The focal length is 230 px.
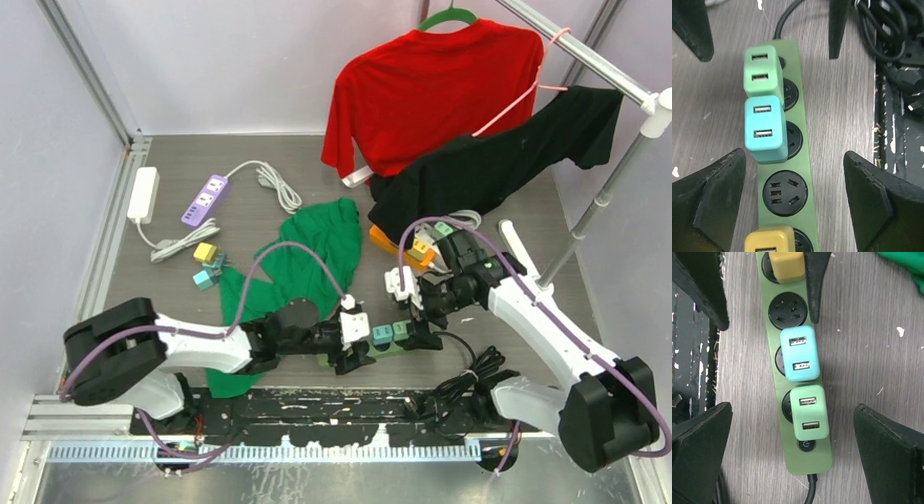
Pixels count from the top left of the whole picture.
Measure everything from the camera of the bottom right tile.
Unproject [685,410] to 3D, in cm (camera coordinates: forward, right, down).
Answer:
(25.1, -12.7, 3.6)

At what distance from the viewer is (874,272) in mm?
233

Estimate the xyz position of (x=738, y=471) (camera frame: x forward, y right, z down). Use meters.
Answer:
(0.249, -0.066, 0.104)

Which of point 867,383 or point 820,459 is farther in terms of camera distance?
point 867,383

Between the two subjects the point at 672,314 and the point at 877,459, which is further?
the point at 672,314

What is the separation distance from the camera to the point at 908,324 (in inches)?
9.14

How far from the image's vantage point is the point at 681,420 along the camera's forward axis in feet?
0.778

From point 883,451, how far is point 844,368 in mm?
147

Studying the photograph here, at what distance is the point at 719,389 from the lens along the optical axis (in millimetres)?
249

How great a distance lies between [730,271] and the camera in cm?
24.4

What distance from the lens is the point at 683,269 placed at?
0.401 ft

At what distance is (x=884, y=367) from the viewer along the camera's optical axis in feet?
0.772

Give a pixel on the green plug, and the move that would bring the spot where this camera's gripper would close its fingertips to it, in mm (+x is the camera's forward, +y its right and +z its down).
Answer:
(809,412), offset (16, 13, 5)

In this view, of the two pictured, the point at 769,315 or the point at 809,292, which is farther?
the point at 769,315

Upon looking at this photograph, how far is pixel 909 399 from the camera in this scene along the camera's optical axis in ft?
0.769

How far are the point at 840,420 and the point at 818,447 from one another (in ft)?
0.140

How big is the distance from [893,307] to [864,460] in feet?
0.557

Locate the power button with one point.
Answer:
[806,444]

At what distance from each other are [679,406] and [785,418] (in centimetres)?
11.4

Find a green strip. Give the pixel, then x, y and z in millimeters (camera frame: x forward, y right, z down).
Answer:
[815, 459], at (213, 16, 77)
